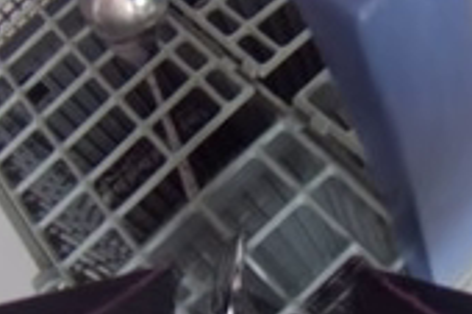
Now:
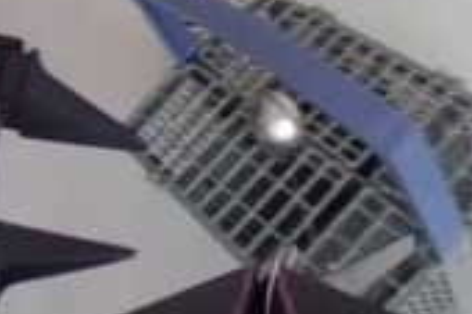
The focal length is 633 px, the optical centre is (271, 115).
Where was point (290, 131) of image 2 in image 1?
out of view
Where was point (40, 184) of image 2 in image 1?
out of view
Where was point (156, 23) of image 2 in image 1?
out of view
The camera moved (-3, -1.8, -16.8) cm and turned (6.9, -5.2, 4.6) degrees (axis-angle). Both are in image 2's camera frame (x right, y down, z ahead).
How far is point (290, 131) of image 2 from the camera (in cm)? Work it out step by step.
Match in image 1: out of view, so can't triangulate
Depth by eye ≈ 33.4 cm
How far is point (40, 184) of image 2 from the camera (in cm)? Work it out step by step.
Match in image 1: out of view, so can't triangulate
Depth by eye ≈ 58.3 cm
